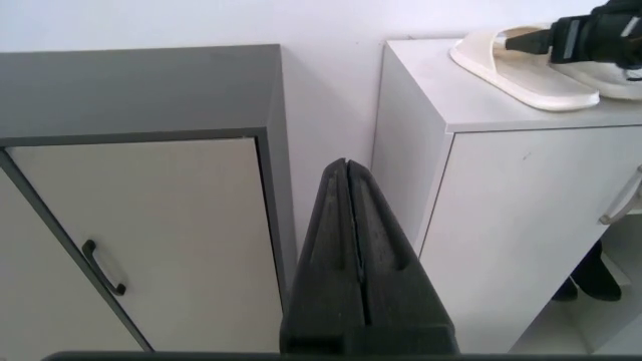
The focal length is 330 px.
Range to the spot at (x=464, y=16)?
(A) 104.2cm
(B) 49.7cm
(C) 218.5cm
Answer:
(B)
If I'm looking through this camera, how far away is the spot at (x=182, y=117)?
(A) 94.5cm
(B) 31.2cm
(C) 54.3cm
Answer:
(B)
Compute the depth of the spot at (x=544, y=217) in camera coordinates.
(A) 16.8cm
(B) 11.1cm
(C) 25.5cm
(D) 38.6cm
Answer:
(D)
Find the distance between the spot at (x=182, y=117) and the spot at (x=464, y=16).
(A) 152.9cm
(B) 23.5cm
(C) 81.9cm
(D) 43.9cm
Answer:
(D)
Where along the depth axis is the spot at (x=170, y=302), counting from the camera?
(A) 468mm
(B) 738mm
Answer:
(A)
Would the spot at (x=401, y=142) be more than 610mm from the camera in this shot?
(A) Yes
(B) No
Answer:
(B)
